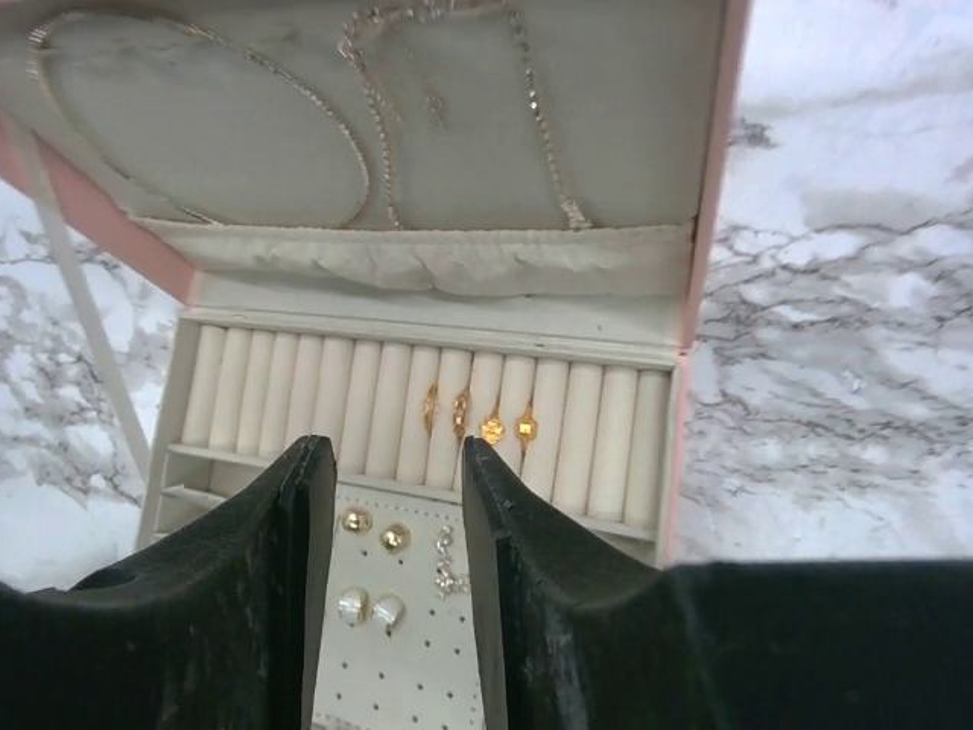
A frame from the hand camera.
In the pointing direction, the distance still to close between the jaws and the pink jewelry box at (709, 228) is 6 cm.
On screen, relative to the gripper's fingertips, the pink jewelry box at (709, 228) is higher.
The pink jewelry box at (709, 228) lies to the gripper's right.
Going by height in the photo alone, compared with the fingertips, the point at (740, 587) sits lower.
